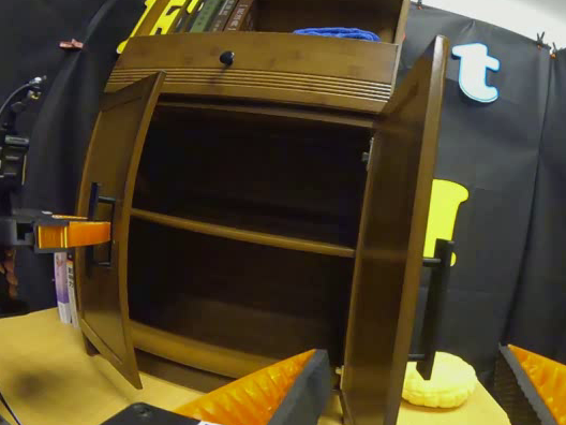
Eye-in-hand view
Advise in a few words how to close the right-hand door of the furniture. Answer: Push it gently by the handle
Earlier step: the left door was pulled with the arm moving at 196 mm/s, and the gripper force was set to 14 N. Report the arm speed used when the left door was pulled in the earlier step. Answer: The arm moved at 196 mm/s when the left door was pulled.
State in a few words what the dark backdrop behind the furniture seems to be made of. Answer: Black fabric or sheeting
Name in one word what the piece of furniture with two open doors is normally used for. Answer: Storage
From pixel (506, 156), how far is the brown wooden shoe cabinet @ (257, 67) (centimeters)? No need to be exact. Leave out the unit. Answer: 93
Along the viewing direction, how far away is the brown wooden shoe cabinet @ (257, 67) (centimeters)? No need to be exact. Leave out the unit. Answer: 54
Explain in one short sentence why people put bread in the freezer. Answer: Freezing bread slows mould and staling, so it keeps for longer.
